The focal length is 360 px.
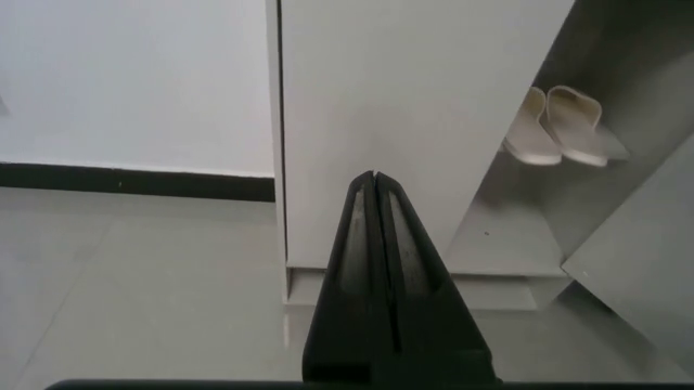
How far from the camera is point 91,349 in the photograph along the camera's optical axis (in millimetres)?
643

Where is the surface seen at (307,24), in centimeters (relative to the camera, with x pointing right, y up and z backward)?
(-3.4, 15.7, -32.3)

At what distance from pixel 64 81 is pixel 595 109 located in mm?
990

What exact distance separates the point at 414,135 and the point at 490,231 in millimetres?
419

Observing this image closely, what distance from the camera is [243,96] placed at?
72.9cm

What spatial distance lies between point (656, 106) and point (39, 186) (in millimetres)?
1279

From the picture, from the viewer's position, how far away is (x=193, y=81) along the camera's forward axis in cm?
70.4

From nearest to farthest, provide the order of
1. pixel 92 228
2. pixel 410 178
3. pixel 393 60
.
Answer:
pixel 393 60, pixel 410 178, pixel 92 228

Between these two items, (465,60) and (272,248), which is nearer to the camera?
(465,60)

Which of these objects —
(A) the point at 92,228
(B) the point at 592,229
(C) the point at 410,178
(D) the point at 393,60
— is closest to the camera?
(D) the point at 393,60

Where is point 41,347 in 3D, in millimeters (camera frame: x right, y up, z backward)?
(-549, -273, -639)

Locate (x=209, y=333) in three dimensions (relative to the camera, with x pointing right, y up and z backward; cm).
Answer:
(-26.1, -26.3, -68.4)

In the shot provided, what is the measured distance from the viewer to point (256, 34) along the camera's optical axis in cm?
64.1

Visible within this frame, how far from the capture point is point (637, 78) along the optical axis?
575mm

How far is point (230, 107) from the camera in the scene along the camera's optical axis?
2.449 ft

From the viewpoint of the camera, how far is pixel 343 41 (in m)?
0.337

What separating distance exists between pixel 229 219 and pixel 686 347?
0.901 m

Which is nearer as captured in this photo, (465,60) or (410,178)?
(465,60)

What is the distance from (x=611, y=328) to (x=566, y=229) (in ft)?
0.892

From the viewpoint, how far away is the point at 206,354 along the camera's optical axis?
2.151 feet

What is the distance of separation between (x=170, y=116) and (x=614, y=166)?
0.861 meters

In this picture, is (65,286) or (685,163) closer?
(685,163)

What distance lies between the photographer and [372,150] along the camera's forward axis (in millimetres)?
433
